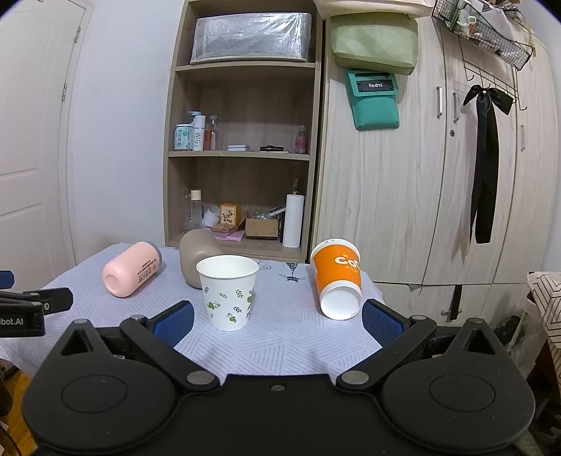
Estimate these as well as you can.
Question: Guess how far the spot at pixel (x=121, y=303) is from the lens.
Answer: Roughly 0.339 m.

Question: How much is the distance from the orange cup at (x=337, y=281) to the spot at pixel (x=193, y=94)?
Answer: 0.932 m

Question: Between the spot at pixel (x=88, y=90) and the orange cup at (x=337, y=281), what's closest to the camera?
Answer: Going with the orange cup at (x=337, y=281).

Question: The spot at pixel (x=214, y=313) nearer to the lens than the spot at pixel (x=193, y=94)? (Y/N)
Answer: Y

Question: How far from the camera would you say the spot at pixel (x=94, y=162) is?
Answer: 1.153 m or so.

